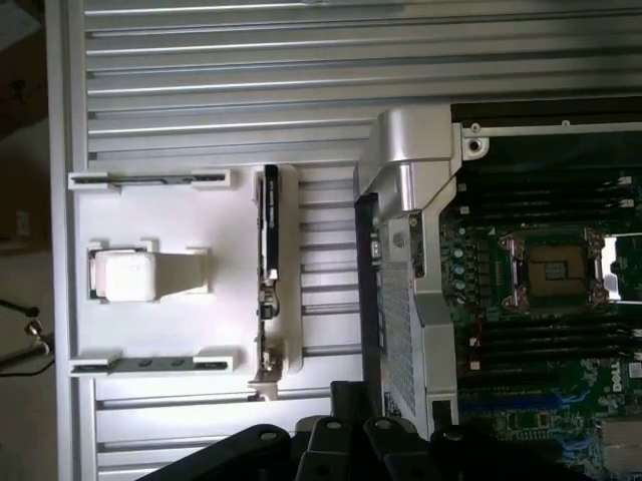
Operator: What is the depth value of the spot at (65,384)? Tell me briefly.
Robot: The distance from the camera to the spot at (65,384) is 37 cm.
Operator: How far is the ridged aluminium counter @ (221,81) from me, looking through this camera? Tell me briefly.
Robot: The ridged aluminium counter @ (221,81) lies at roughly 39 cm from the camera.
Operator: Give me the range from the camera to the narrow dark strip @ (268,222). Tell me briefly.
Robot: The narrow dark strip @ (268,222) lies at roughly 30 cm from the camera.
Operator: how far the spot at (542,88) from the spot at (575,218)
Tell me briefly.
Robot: The 3D distance between the spot at (542,88) and the spot at (575,218) comes to 13 cm.
